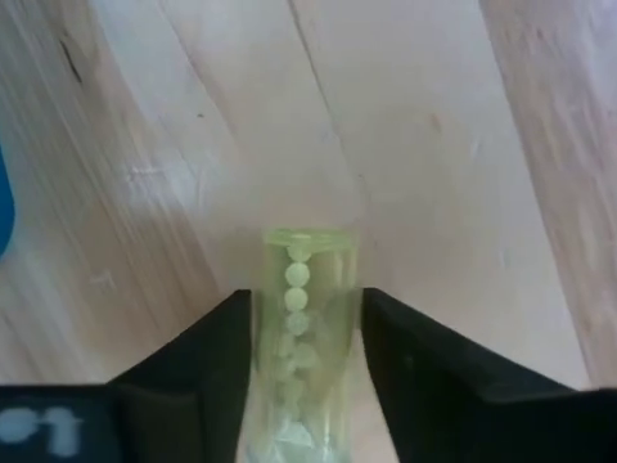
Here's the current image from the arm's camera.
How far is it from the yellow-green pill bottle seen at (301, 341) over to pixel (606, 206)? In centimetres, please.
The distance from the yellow-green pill bottle seen at (301, 341) to pixel (606, 206) is 9.0 cm.
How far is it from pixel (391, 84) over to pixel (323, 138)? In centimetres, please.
The distance from pixel (391, 84) to pixel (323, 138) is 2.2 cm.
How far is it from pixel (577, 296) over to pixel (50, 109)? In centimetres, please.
The distance from pixel (577, 296) to pixel (50, 109) is 14.9 cm.
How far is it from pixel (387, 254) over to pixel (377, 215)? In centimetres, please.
The distance from pixel (387, 254) to pixel (377, 215) is 1.1 cm.
